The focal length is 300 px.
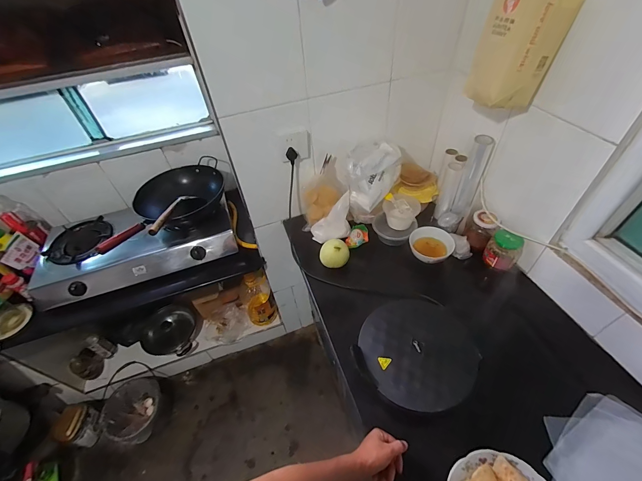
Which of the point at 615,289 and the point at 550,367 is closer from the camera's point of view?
the point at 615,289

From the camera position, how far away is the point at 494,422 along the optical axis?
0.706m

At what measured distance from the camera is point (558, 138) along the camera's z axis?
68.2 centimetres

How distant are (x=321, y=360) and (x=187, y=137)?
127.4cm

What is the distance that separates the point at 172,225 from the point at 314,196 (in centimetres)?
60.8

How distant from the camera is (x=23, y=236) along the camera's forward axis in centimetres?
125.7

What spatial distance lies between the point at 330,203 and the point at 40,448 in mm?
1745

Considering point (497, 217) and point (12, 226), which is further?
point (12, 226)

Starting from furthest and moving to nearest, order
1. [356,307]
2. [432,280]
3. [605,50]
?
[356,307] > [432,280] > [605,50]

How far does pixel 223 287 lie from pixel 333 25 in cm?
126.0

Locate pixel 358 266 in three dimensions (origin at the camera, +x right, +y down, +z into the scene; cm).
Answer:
(13.8, 9.6, 111.3)

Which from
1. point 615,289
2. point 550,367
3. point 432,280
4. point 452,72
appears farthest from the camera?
point 432,280

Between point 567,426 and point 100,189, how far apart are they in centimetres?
183.8

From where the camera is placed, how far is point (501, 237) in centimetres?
83.9

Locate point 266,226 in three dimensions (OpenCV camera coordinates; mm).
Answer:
(-201, -50, 1110)

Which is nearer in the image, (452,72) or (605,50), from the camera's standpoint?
(605,50)

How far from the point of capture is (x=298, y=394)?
149.1cm

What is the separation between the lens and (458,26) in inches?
33.03

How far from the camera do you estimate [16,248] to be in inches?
48.94

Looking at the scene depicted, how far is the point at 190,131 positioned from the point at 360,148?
0.859 m

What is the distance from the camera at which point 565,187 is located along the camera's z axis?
2.289 feet

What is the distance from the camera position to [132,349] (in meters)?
1.620

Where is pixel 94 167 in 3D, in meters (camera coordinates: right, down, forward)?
(-1.003, -0.322, 1.331)
